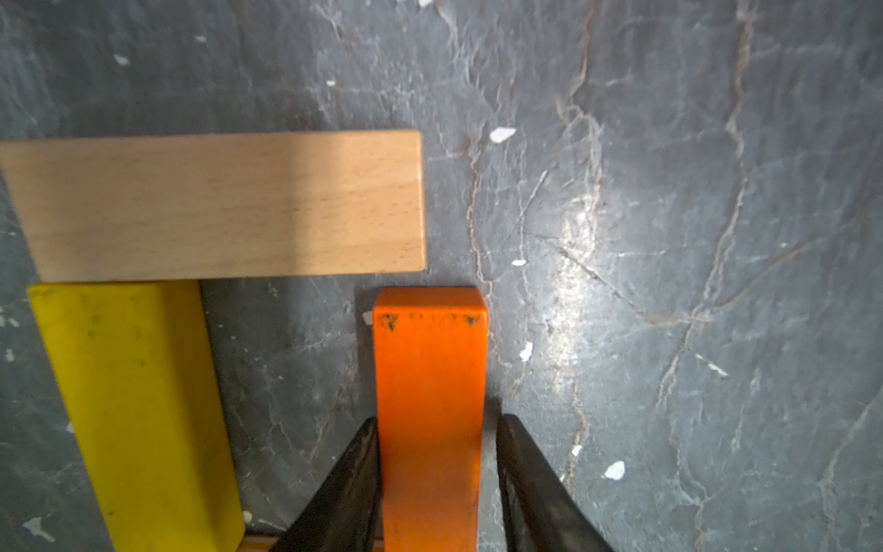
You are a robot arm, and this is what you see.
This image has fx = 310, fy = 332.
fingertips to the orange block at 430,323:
4.3 cm
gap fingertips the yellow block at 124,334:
8.6 cm
